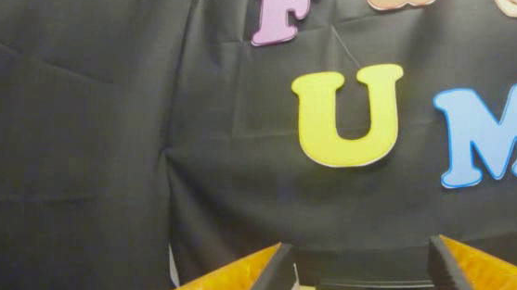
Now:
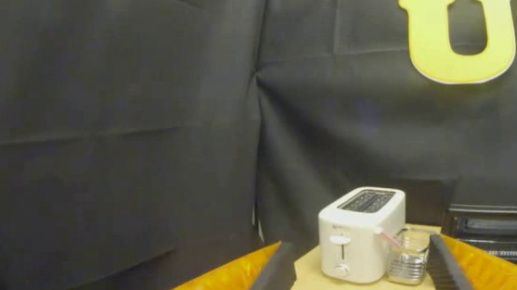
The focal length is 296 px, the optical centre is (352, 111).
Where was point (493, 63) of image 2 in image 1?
[375, 146]
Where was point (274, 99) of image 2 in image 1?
[181, 175]
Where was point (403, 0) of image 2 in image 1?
[295, 84]
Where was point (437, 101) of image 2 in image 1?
[326, 181]
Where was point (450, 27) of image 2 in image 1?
[337, 111]
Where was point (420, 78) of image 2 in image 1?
[308, 161]
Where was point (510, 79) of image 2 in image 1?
[395, 158]
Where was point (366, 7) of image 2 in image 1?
[263, 89]
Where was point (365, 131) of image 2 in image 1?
[260, 208]
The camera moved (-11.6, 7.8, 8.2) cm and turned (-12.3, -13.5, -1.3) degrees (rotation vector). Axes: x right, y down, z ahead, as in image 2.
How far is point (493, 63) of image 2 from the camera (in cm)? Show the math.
In image 1: (375, 146)
Lens distortion: too large to triangulate
Estimated depth: about 73.4 cm
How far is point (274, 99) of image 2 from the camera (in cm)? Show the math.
In image 1: (181, 175)
Lens distortion: too large to triangulate
Estimated depth: about 94.5 cm
